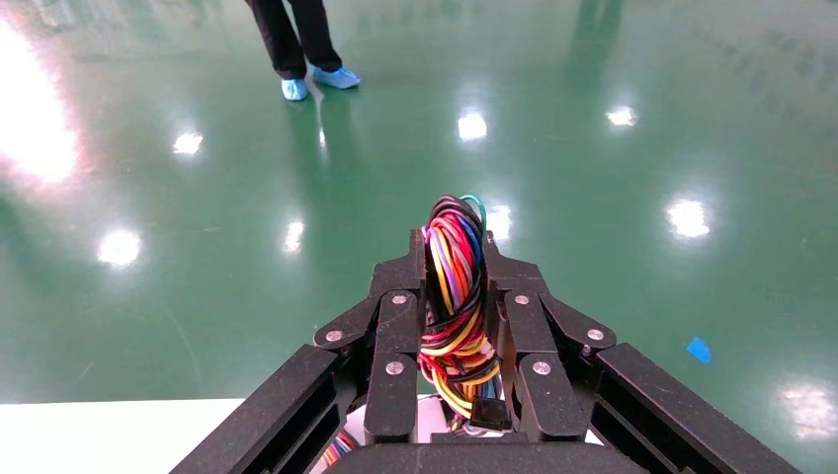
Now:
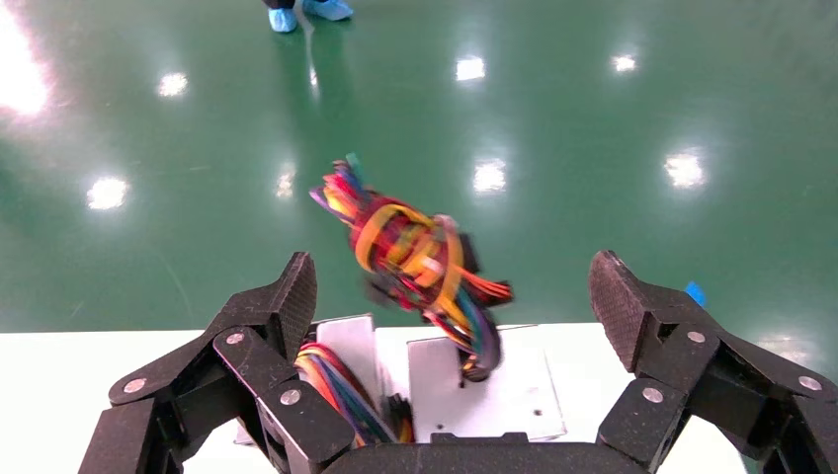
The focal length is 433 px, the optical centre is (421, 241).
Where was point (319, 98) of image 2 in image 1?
[328, 160]
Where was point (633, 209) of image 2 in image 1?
[634, 265]
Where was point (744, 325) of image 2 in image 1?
[753, 382]
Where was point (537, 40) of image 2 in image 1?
[534, 104]
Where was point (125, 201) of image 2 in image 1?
[140, 262]
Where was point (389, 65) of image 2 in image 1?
[395, 129]
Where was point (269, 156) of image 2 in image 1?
[279, 216]
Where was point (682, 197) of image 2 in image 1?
[681, 252]
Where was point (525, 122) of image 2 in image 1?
[525, 181]
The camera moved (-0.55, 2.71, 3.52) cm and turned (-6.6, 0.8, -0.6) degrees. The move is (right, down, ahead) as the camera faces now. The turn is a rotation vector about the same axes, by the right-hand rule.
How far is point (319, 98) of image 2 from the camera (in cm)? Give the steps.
Match in image 1: (328, 160)
Lens distortion: small
With the camera's turn undone = (328, 160) rotated by (6.6, -0.8, 0.6) degrees = (320, 106)
Disparity in y = 106 - 98 = 8 px, too small to triangulate
Depth by eye ≈ 176.4 cm
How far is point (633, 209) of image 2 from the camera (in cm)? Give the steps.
Match in image 1: (634, 265)
Lens distortion: small
With the camera's turn undone = (634, 265) rotated by (6.6, -0.8, 0.6) degrees = (627, 217)
Disparity in y = 217 - 209 = 8 px, too small to triangulate
Depth by eye ≈ 145.4 cm
